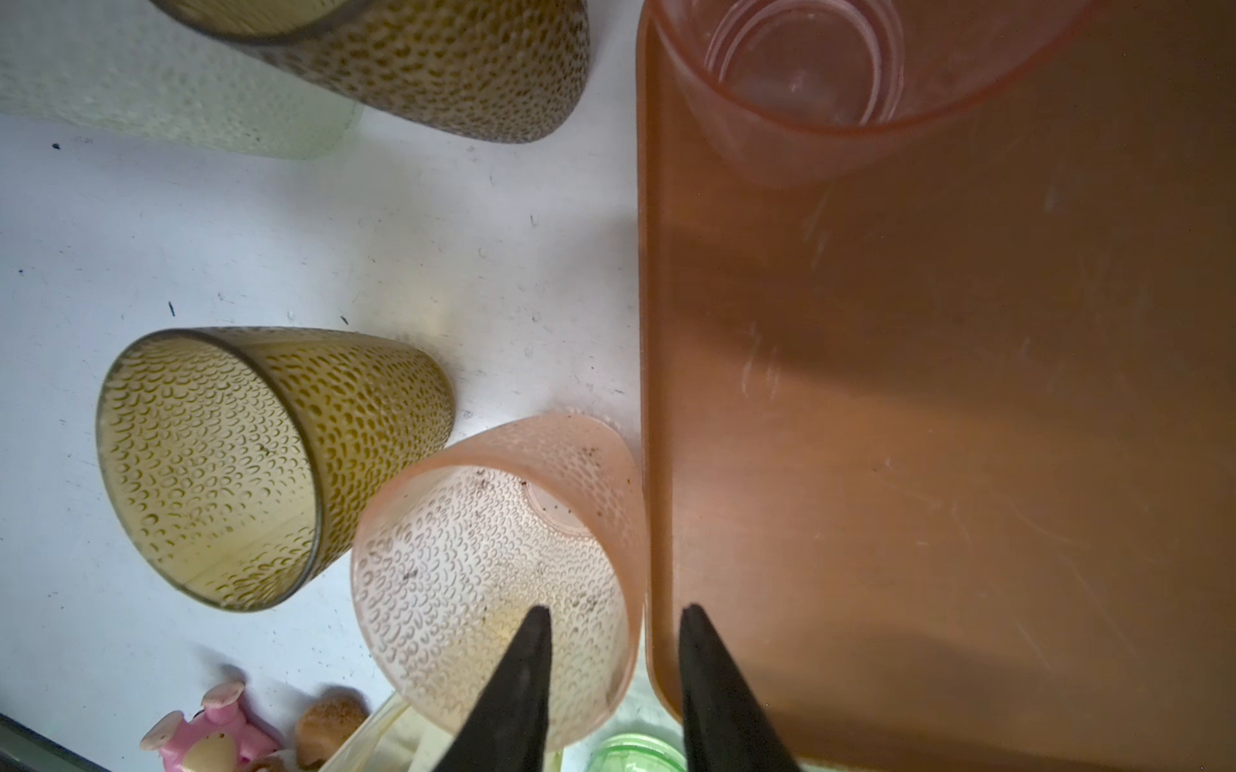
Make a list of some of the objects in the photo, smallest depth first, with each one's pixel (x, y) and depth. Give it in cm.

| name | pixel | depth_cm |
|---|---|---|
| amber textured cup | [499, 71] | 9.8 |
| brown plastic tray | [939, 433] | 14.3 |
| amber textured cup | [239, 463] | 15.0 |
| brown round object | [324, 727] | 22.0 |
| pink toy figurine | [219, 738] | 23.0 |

